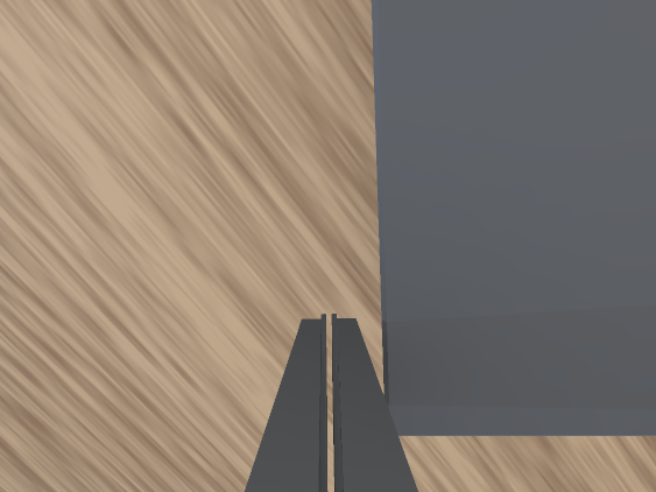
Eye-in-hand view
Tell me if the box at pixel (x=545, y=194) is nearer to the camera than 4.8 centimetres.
No

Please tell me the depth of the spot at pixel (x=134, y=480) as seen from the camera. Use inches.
6.7 inches

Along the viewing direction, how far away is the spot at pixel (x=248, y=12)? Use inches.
4.7 inches

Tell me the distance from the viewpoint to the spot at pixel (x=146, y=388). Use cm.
15.8 centimetres

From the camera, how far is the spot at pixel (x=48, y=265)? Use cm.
14.7 centimetres

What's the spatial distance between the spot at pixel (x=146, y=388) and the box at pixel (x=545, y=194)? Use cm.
11.5 centimetres

